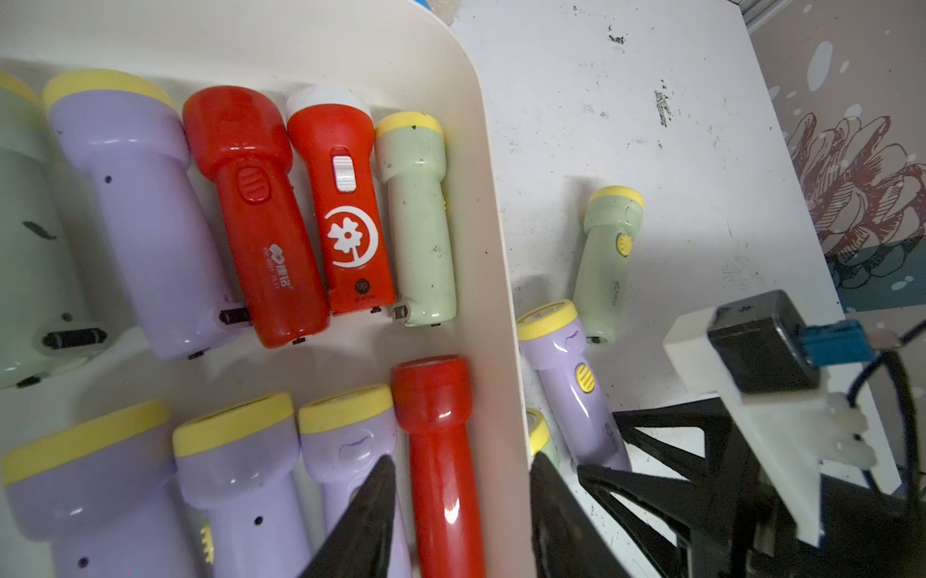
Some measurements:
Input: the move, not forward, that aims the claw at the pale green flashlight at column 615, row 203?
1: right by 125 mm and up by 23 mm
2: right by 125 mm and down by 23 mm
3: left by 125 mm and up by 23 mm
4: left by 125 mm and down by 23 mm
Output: 1: right by 125 mm and up by 23 mm
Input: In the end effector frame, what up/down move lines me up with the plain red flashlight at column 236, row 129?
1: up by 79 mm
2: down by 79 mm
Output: 1: up by 79 mm
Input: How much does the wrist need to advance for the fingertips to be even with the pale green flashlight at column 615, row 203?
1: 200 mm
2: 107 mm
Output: 1: 200 mm
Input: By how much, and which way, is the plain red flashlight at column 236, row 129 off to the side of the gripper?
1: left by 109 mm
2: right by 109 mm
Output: 1: left by 109 mm
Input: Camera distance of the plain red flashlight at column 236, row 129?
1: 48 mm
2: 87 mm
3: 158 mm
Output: 3: 158 mm
